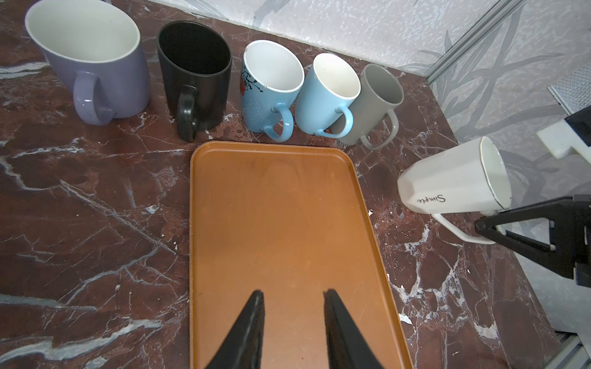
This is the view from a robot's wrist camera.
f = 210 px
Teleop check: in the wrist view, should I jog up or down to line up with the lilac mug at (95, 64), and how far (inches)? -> 4 inches up.
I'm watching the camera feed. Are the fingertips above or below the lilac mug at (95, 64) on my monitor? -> Below.
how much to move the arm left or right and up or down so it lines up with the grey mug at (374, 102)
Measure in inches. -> 5 inches to the right, 2 inches up.
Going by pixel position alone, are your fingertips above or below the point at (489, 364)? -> Above.
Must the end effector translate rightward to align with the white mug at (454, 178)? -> Yes.
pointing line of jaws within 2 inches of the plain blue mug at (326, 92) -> No.
